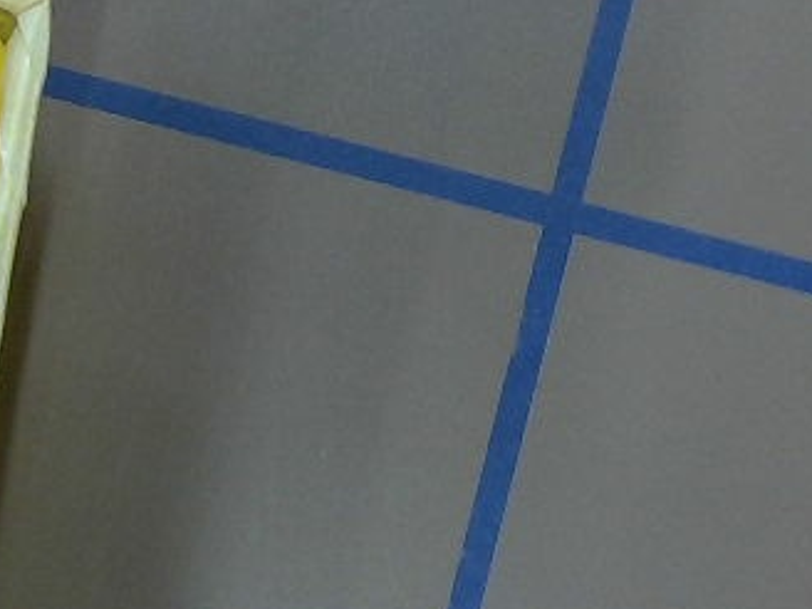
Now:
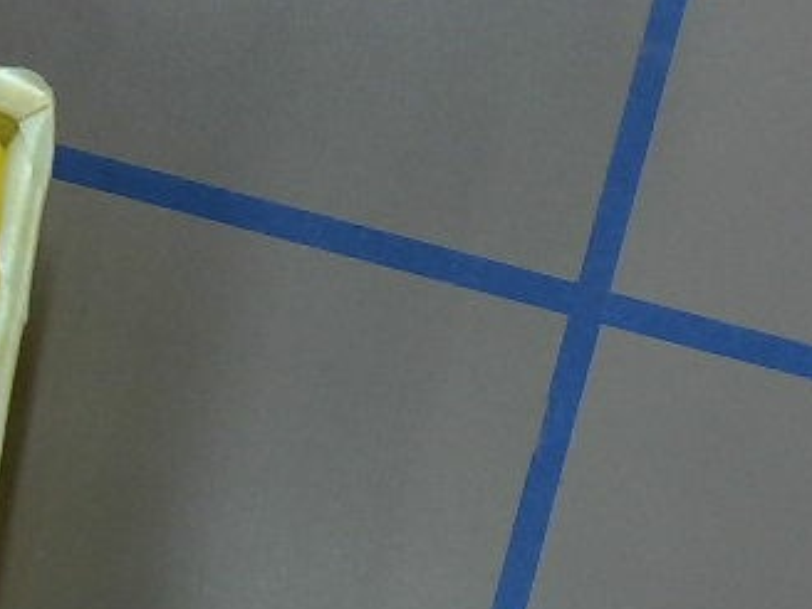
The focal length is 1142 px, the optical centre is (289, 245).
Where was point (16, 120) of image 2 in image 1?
[14, 14]
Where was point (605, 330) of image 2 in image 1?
[577, 239]
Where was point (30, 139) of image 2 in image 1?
[28, 32]
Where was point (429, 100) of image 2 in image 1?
[409, 22]
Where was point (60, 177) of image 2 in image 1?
[63, 96]
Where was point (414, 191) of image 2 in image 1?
[395, 108]
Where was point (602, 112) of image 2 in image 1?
[574, 32]
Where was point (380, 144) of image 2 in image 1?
[362, 64]
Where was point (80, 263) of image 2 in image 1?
[79, 178]
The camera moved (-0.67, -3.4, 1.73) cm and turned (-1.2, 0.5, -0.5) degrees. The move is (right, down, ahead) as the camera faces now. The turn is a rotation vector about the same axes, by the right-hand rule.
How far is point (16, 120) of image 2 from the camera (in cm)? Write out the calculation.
Same point in image 1: (14, 14)
Lens distortion: small
Without the rotation = (14, 14) rotated by (1.2, -0.5, 0.5) degrees = (4, -14)
Disparity in y = -14 - 120 = -134 px
Pixels from centre = -14 - 245 = -259 px
Depth = (focal length * move down - pixels from centre * move ahead) / disparity = (1142 * (-3.4) - (-259) * 1.73) / (-134) = (-3882.8 - (-448.07)) / (-134) = -3434.73 / (-134) = 25.6 cm
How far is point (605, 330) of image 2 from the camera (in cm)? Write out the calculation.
Same point in image 1: (577, 239)
Lens distortion: small
Without the rotation = (577, 239) rotated by (1.2, -0.5, 0.5) degrees = (567, 218)
Disparity in y = 218 - 330 = -112 px
Pixels from centre = 218 - 245 = -27 px
Depth = (focal length * move down - pixels from centre * move ahead) / disparity = (1142 * (-3.4) - (-27) * 1.73) / (-112) = (-3882.8 - (-46.71)) / (-112) = -3836.09 / (-112) = 34.3 cm
